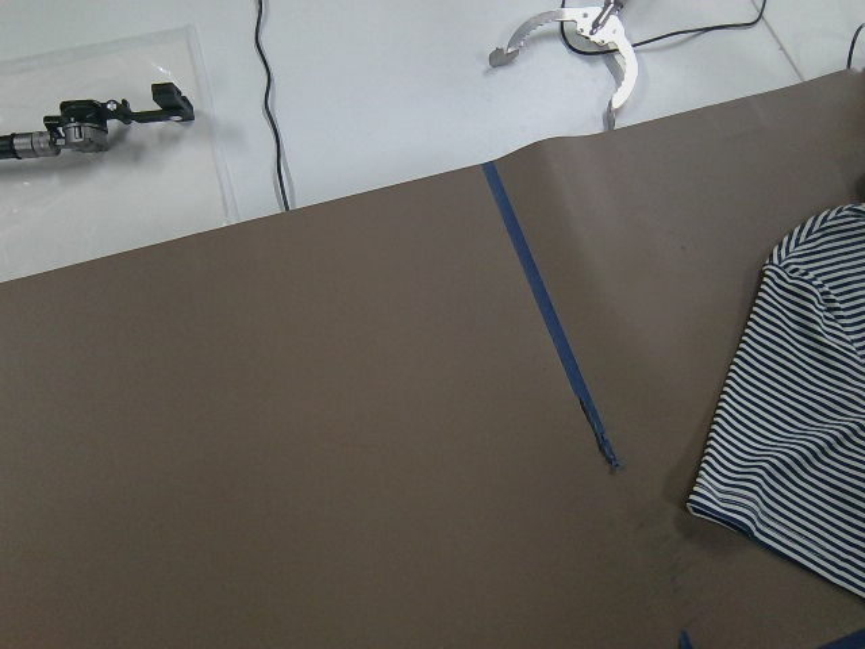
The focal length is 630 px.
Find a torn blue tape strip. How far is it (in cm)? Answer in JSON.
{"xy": [557, 331], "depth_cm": 45.7}
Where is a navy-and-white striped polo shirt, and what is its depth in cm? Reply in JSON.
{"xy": [781, 469], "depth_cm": 42.3}
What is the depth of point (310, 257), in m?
0.467
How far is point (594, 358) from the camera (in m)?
0.452
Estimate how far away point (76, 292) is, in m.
0.448
